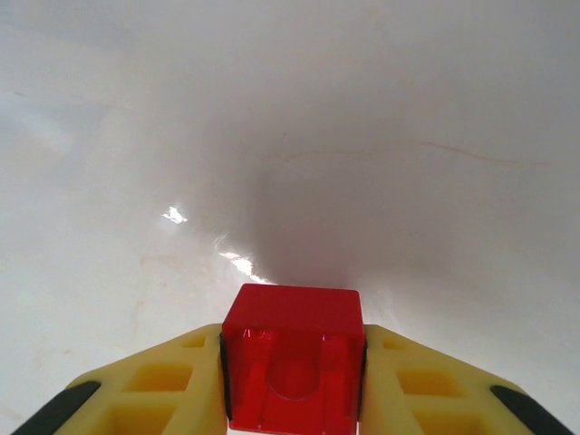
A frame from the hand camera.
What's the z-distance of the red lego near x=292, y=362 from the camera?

8.1 cm from the camera.

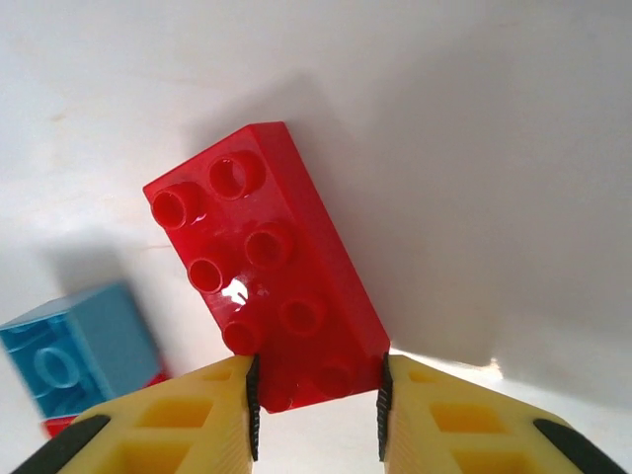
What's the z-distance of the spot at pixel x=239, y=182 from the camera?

8.4 cm from the camera.

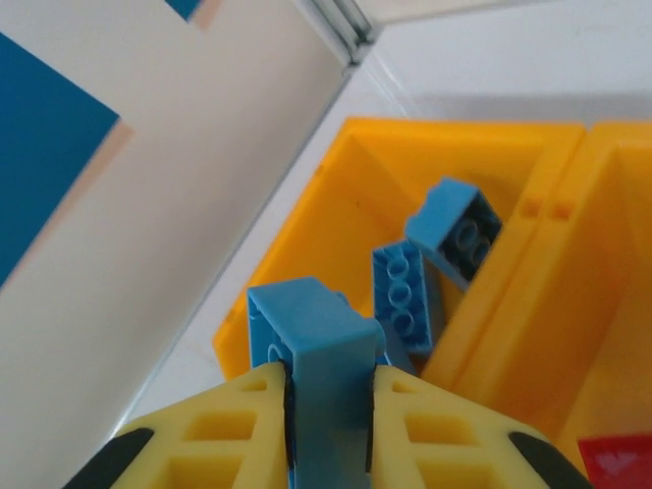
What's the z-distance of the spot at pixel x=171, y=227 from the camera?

41.6 cm from the camera.

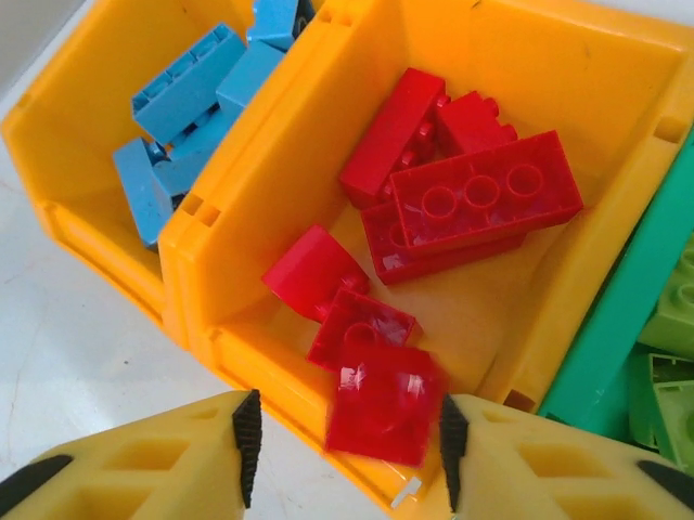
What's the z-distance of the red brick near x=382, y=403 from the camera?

13.4 cm from the camera.

